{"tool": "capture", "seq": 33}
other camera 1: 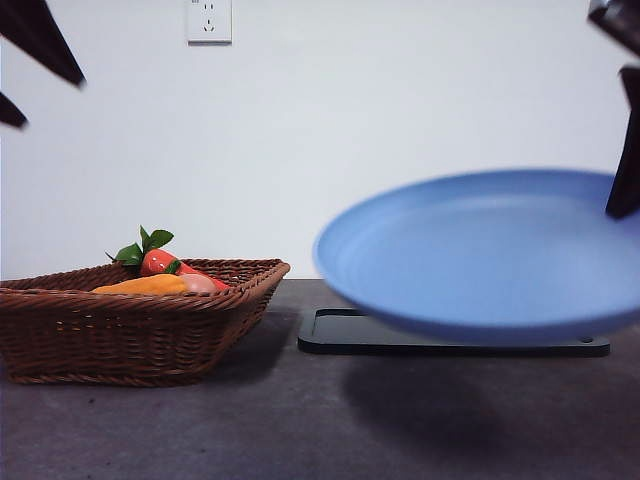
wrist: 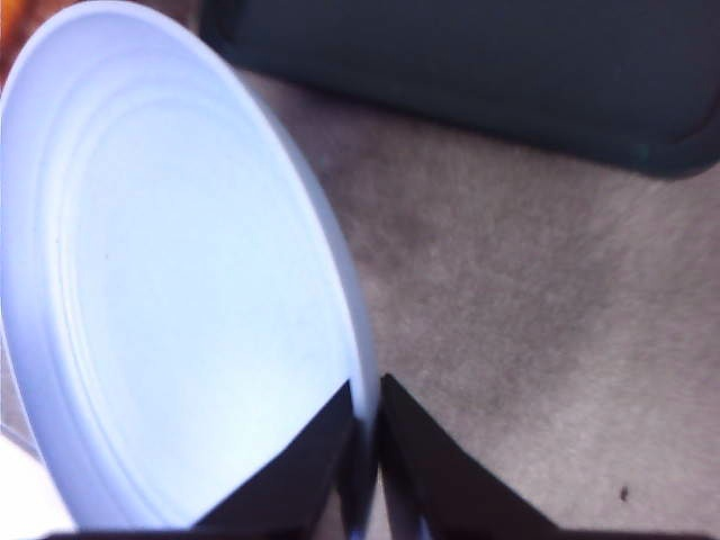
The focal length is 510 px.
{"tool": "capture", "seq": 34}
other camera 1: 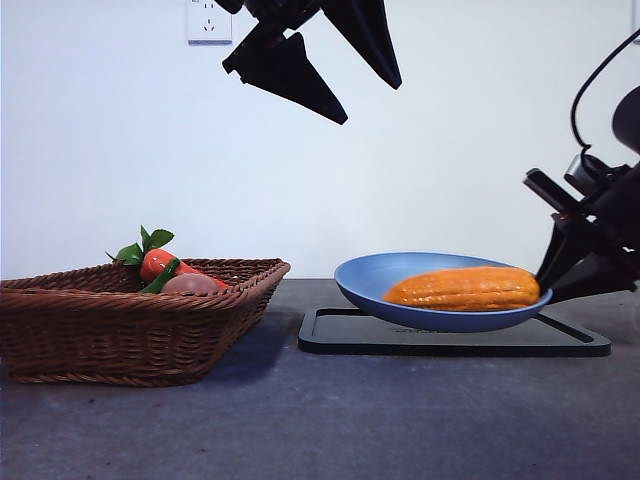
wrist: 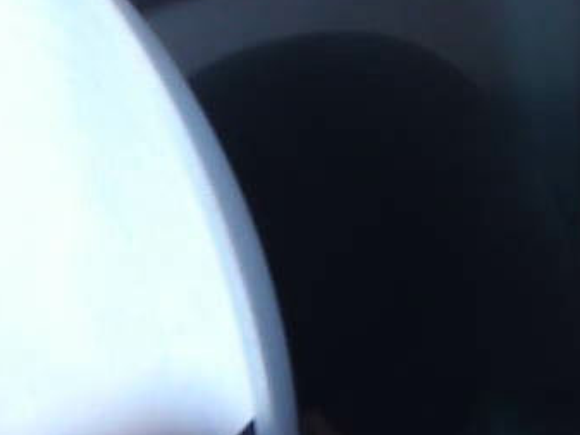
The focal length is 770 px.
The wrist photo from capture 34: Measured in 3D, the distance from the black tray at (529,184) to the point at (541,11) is 3 cm.
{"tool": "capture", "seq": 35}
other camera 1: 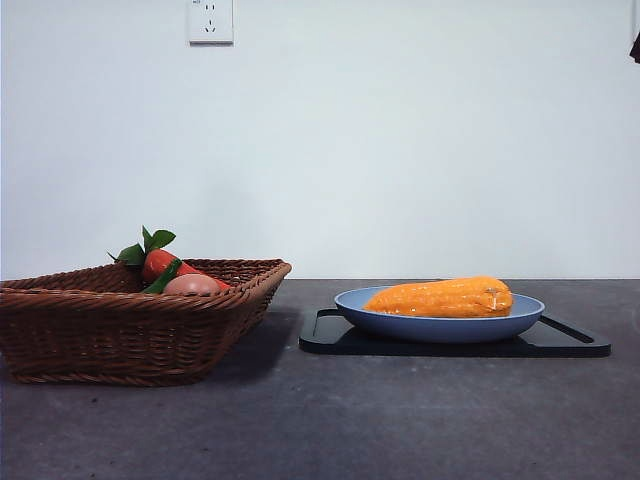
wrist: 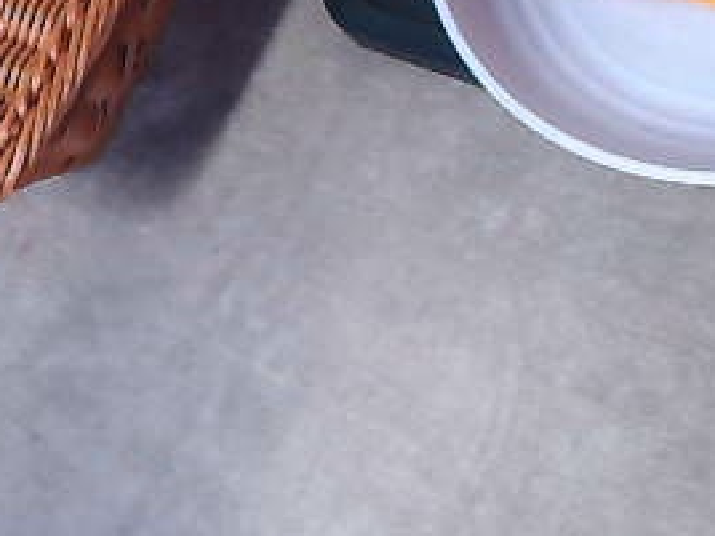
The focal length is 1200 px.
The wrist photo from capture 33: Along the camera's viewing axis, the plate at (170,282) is 17 cm out.
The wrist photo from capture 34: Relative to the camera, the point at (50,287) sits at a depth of 16 cm.
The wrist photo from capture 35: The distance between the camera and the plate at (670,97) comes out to 33 cm.
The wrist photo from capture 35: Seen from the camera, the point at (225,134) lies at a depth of 40 cm.
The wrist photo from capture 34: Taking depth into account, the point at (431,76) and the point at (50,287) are 9 cm apart.
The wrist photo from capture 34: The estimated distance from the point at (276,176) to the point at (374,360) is 4 cm.
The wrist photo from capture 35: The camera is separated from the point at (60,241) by 42 cm.
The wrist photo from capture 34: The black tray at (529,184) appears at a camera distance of 13 cm.
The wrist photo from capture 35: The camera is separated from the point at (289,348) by 37 cm.
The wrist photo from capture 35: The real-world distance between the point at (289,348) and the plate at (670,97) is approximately 13 cm.
